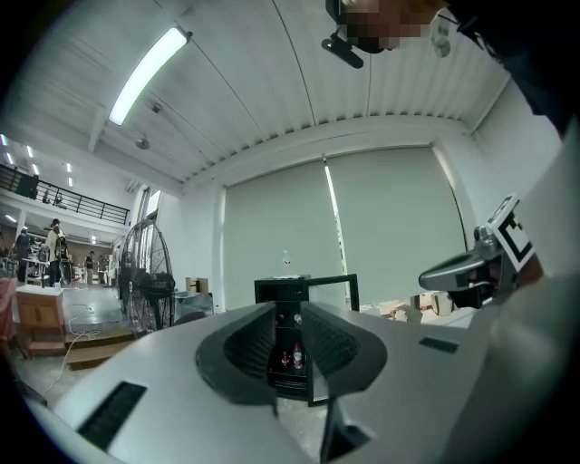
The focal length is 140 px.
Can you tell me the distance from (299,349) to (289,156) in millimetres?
2354

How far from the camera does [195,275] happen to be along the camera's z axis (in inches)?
78.26

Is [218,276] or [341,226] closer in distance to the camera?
[341,226]

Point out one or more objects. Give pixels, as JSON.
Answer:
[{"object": "ribbed ceiling", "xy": [381, 82]}, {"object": "long tube light", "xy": [149, 74]}, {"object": "tall pedestal fan", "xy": [146, 277]}]

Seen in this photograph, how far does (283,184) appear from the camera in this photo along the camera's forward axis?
6.640 ft

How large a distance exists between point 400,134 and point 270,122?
1.863m

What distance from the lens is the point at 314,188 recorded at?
183.2cm

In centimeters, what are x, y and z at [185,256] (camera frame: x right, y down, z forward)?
(-197.0, 44.5, 217.9)

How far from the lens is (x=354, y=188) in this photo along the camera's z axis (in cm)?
162.8

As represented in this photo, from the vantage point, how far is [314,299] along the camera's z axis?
854mm

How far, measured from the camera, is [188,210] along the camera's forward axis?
2458 millimetres

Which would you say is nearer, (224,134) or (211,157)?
(224,134)

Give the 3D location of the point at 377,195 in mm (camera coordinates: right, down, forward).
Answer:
(1096, -479, 1513)

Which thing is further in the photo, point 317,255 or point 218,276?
point 218,276

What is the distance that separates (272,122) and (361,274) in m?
2.301

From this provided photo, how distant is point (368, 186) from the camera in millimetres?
1573

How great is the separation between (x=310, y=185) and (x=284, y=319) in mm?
1666

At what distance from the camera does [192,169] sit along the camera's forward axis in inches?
91.25
